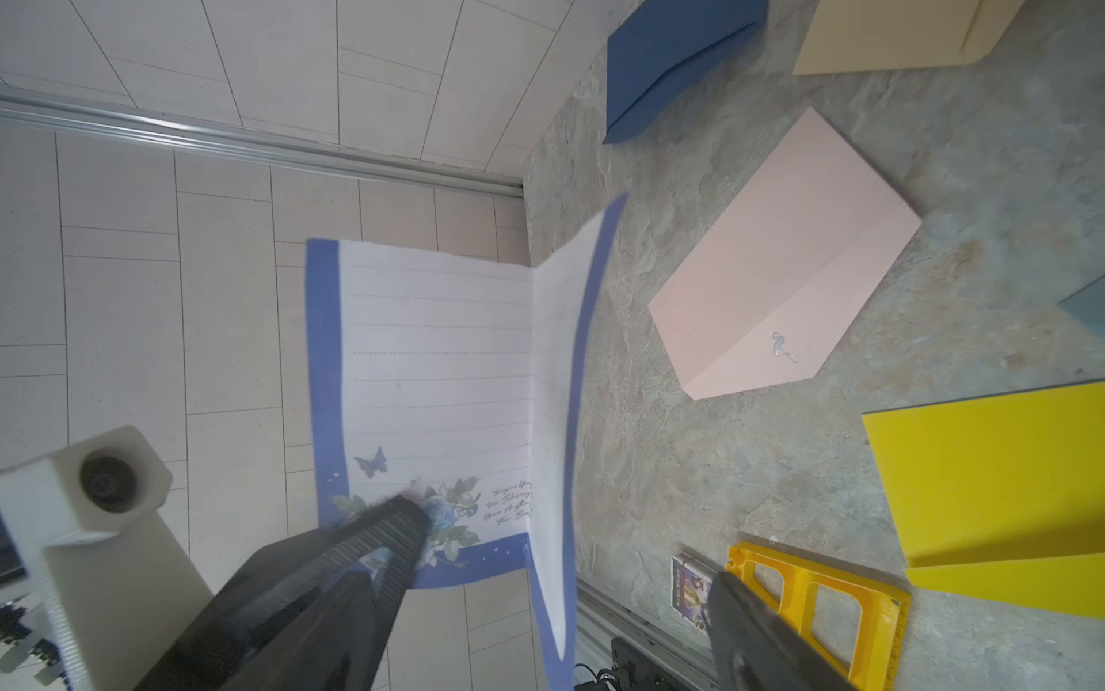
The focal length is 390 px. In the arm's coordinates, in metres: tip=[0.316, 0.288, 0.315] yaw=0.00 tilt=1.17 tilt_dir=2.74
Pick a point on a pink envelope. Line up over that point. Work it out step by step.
Pink envelope: at (754, 310)
Going straight down, the gripper lands at: (1018, 444)
Gap right in the picture ≈ -0.162 m
Gap up in the picture ≈ 0.075 m
Picture right, in the arm's axes = (cos(yaw), sin(yaw)) = (cos(0.00), sin(0.00)) = (1.000, 0.000)
Picture up, in the arm's axes = (-sin(yaw), cos(yaw)) = (0.000, 1.000)
Move = gap right × picture right + gap up × picture up = -0.162 × (1.000, 0.000) + 0.075 × (0.000, 1.000) = (-0.162, 0.075) m
Target = tip + move = (0.316, 0.288) + (-0.162, 0.075) = (0.154, 0.363) m
Distance to move = √((-0.162)² + 0.075²) = 0.179 m
Lined up to begin with (within 0.02 m)? 0.179 ≥ 0.02, so no
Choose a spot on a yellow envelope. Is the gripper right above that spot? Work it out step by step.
Yellow envelope: at (991, 469)
Going straight down, the gripper lands at: (1018, 444)
Gap right in the picture ≈ -0.009 m
Gap up in the picture ≈ -0.016 m
Picture right, in the arm's axes = (cos(yaw), sin(yaw)) = (cos(0.00), sin(0.00)) = (1.000, 0.000)
Picture up, in the arm's axes = (-sin(yaw), cos(yaw)) = (0.000, 1.000)
Move = gap right × picture right + gap up × picture up = -0.009 × (1.000, 0.000) + (-0.016) × (0.000, 1.000) = (-0.009, -0.016) m
Target = tip + move = (0.316, 0.288) + (-0.009, -0.016) = (0.307, 0.272) m
Distance to move = √((-0.009)² + (-0.016)²) = 0.018 m
Lined up (within 0.02 m)? 0.018 < 0.02, so yes
